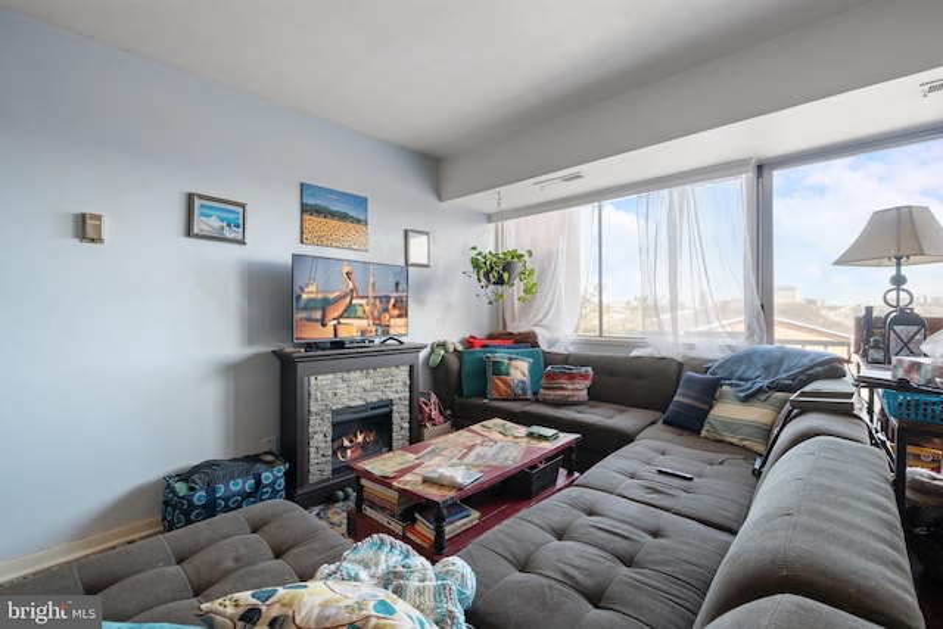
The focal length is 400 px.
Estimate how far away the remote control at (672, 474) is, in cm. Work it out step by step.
Edge pixels: (656, 469), (694, 479)
Actual size across the view ~ 17.9 cm
Apparent size = sqrt((694 - 656)**2 + (479 - 469)**2) = 39 px
Depth = focal length * actual size / apparent size = 400 * 17.9 / 39 = 183.6 cm
